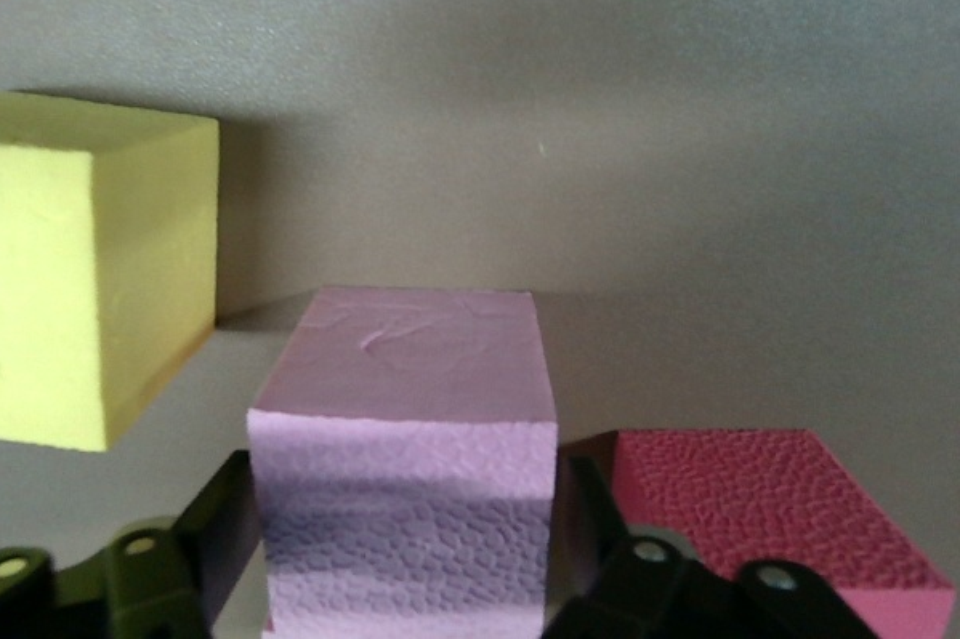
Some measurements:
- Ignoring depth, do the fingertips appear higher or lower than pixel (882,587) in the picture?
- In the picture, the fingertips appear higher than pixel (882,587).
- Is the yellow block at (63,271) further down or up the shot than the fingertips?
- In the shot, the yellow block at (63,271) appears further up.
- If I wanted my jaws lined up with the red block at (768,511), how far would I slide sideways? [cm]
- Best guess: 9.0 centimetres right.
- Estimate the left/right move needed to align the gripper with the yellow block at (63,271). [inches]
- Around 2.4 inches left.
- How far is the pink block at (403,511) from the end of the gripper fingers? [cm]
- Roughly 4.3 centimetres.
